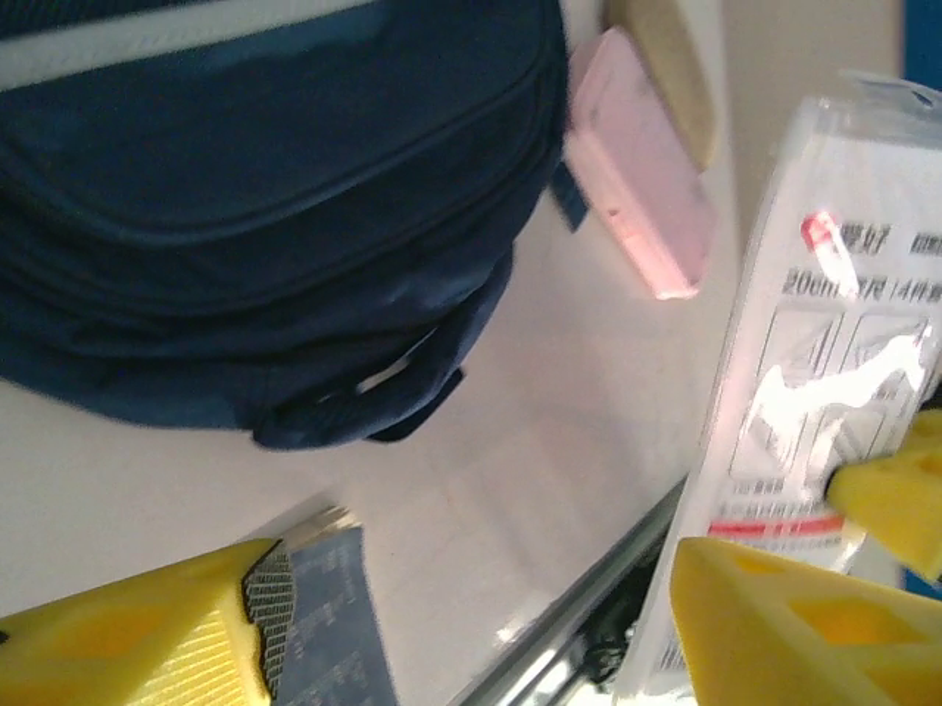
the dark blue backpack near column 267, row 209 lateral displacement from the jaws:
Left by 65 mm
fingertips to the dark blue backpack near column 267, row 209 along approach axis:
106 mm
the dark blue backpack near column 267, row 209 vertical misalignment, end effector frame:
Up by 33 mm
